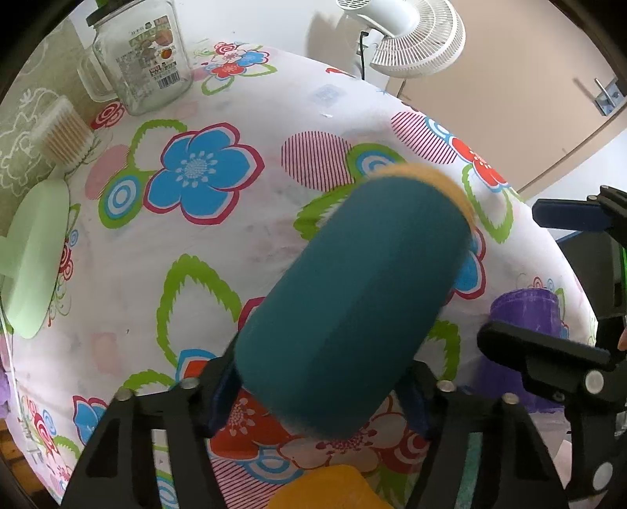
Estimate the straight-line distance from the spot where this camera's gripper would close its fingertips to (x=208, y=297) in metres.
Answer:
0.06

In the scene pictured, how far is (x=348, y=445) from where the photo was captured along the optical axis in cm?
11.3

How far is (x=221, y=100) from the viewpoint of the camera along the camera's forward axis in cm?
15.9

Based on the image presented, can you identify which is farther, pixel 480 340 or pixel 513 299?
pixel 513 299

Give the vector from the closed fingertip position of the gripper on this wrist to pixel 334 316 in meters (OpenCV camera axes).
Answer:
(0.005, -0.022, -0.063)

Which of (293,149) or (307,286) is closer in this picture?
(307,286)

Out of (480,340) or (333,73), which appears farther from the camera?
(333,73)

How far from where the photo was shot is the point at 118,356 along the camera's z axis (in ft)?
0.36

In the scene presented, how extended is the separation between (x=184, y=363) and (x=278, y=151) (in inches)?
5.81

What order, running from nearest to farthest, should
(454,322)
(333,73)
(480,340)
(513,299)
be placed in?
(480,340) < (513,299) < (454,322) < (333,73)

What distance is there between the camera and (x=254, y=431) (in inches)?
4.37

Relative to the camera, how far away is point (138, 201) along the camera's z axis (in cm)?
13.4

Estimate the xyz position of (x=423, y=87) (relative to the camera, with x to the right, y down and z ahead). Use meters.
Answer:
(0.491, -0.842, 0.768)

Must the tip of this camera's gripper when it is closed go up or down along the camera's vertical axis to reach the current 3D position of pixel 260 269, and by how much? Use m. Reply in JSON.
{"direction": "up", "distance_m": 0.037}

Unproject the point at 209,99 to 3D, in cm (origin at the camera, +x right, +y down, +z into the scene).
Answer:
(-9.6, -15.6, 15.9)

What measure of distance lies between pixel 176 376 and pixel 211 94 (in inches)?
9.03

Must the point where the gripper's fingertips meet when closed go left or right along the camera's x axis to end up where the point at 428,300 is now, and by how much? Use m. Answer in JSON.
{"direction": "right", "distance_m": 0.037}

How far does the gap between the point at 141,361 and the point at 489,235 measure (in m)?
0.26

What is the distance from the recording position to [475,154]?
171mm

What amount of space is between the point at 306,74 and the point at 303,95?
41 millimetres

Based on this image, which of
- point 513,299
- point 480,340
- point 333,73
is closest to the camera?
point 480,340

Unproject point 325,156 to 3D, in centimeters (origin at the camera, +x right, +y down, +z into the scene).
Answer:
(0.6, -8.0, 15.1)

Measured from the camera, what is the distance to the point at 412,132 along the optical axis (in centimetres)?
16.6

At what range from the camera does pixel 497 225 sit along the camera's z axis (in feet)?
0.50

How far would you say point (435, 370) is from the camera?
0.13 metres

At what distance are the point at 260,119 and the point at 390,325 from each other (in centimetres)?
17.3
